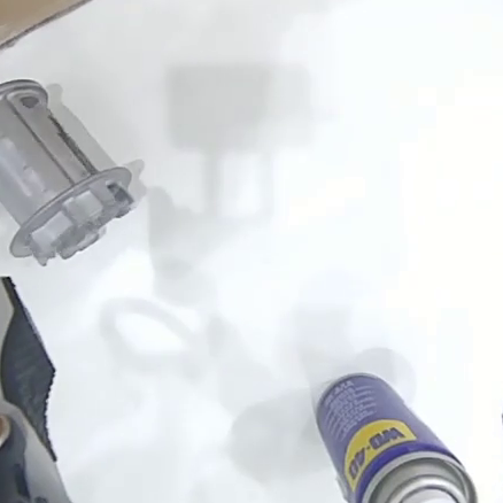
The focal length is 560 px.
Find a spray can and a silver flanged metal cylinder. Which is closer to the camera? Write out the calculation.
Spray can: at (410, 492), depth ≈ 19.2 cm
Silver flanged metal cylinder: at (7, 133), depth ≈ 21.7 cm
Depths: 19.2 < 21.7
Answer: spray can
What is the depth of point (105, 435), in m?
0.273
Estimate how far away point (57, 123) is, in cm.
23.5
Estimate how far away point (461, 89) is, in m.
0.284
